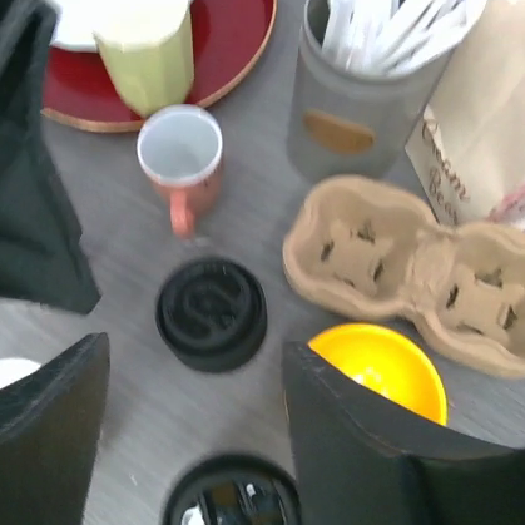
Please say distance from gripper finger tip until the moulded pulp carrier at pixel (x=439, y=271). I need it in centimetres.
About 28.7 centimetres
From the wrist camera view, how far is the red plate at pixel (x=226, y=58) from the fingertips, in centimetres?
About 43.7 centimetres
